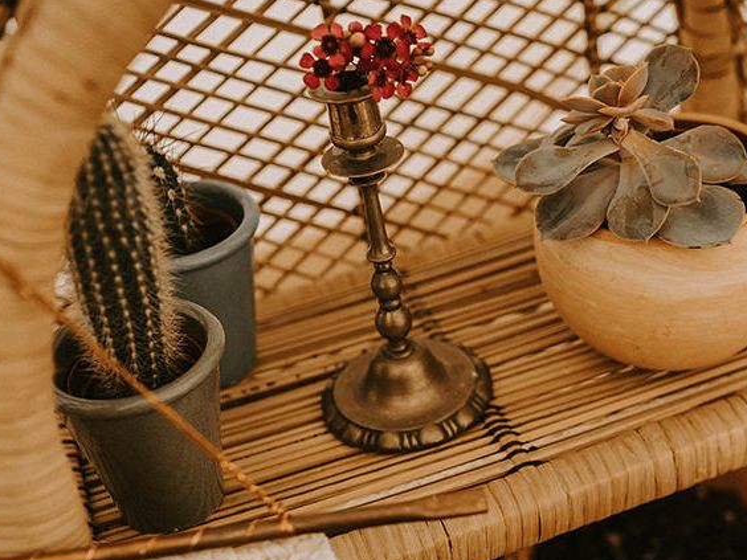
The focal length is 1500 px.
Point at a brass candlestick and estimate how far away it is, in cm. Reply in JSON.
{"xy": [403, 364], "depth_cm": 68.6}
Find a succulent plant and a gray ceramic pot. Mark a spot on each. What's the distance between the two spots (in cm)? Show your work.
Succulent plant: pixel (635, 162), depth ≈ 64.3 cm
Gray ceramic pot: pixel (150, 440), depth ≈ 60.3 cm
Difference across the image ≈ 23.1 cm
Depth difference = 64.3 − 60.3 = 4.0 cm
Distance = √(difference across the image² + depth difference²) = √(23.1² + 4.0²) = 23.4 cm
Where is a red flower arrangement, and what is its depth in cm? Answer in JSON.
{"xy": [368, 57], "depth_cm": 59.6}
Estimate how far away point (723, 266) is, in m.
0.639
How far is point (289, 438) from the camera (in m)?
0.695
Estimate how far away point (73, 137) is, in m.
0.499
